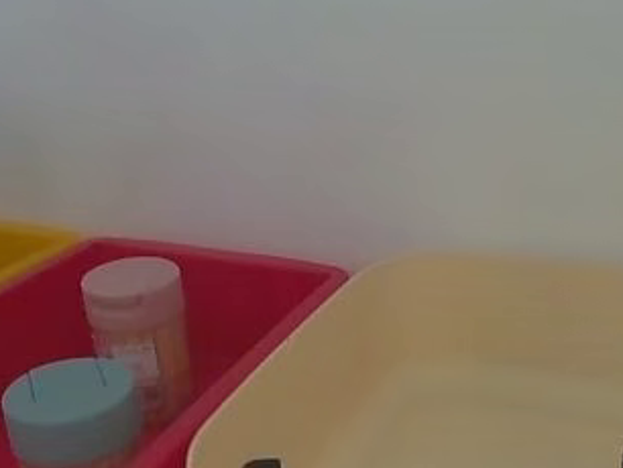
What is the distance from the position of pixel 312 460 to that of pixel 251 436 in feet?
0.200

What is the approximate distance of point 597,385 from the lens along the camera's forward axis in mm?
435

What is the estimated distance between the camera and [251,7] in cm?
46.5

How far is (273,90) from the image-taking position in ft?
1.574

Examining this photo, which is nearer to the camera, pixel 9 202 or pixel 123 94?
pixel 123 94

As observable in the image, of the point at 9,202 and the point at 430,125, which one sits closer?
the point at 430,125

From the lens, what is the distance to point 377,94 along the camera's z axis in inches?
17.90

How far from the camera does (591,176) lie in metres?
0.421

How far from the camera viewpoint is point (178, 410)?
0.444m

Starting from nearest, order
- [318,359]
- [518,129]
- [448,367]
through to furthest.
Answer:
[318,359] → [518,129] → [448,367]

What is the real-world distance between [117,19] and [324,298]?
21.4 cm

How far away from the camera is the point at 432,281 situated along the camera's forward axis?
0.456m

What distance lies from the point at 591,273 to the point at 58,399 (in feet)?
0.908

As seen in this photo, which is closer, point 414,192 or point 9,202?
point 414,192

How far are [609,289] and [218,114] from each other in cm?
25.2

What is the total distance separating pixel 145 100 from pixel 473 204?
21.3 cm

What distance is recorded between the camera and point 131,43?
19.90 inches

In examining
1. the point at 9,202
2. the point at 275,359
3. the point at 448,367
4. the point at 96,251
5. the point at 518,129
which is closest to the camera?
the point at 275,359

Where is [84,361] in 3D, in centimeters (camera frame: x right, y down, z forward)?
(-9.4, 5.4, 34.6)

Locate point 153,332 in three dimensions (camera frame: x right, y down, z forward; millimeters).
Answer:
(-80, 51, 422)

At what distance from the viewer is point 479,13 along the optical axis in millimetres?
414

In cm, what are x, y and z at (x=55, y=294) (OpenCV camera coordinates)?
(-14.8, 3.6, 49.1)

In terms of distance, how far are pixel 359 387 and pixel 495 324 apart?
8.9 cm
